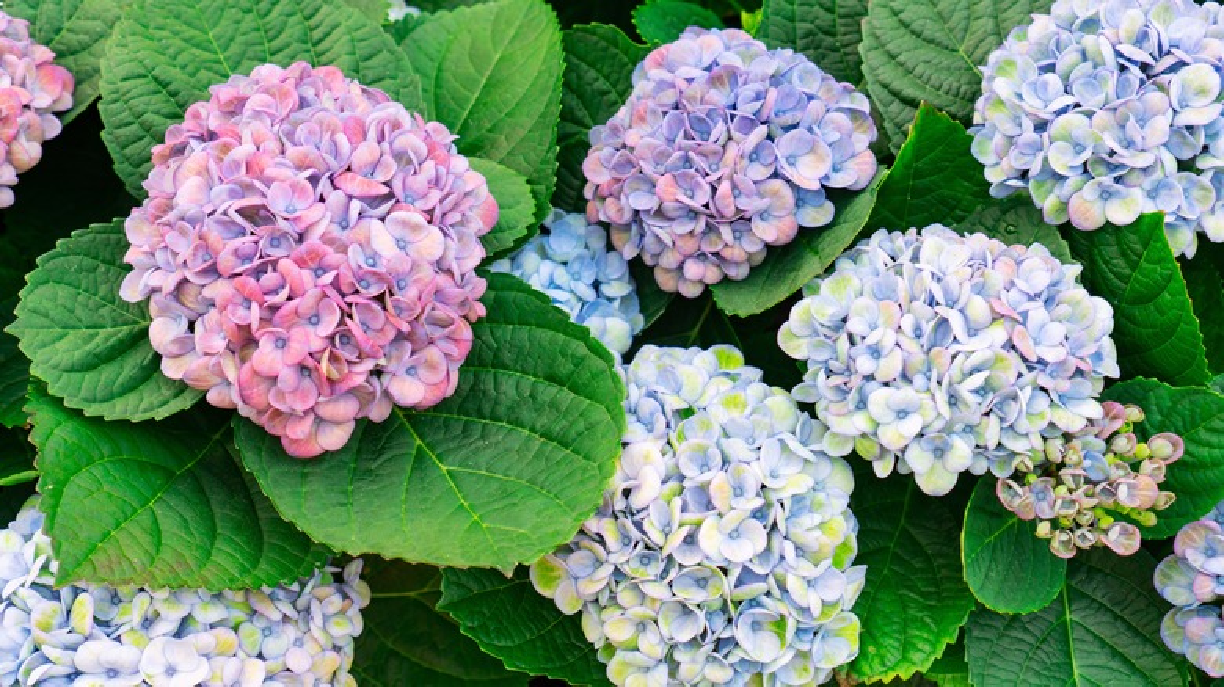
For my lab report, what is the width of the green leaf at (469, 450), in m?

That'd be about 0.12 m.

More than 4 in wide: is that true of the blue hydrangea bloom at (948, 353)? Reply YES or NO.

YES

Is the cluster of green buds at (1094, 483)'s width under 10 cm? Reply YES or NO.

YES

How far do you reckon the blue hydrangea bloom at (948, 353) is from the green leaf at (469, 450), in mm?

I'd say 214 mm.

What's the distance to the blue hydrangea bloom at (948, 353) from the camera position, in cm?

Somewhere near 80 cm.

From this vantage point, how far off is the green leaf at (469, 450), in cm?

It's 84 cm away.

